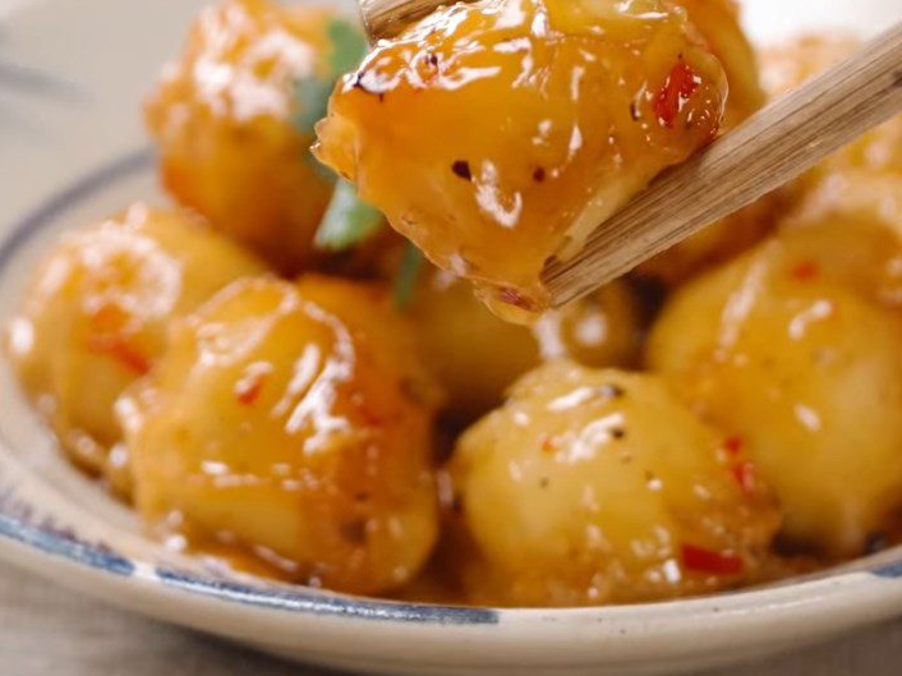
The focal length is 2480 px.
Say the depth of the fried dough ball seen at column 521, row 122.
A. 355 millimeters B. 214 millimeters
B

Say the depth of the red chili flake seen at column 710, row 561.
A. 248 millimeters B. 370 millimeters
A

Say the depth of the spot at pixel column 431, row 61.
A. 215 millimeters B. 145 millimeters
A

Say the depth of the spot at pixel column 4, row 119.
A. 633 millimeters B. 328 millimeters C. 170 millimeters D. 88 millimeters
B

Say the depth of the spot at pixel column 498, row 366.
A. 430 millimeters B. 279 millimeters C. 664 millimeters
B

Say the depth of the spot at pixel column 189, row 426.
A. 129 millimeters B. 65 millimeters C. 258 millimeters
C

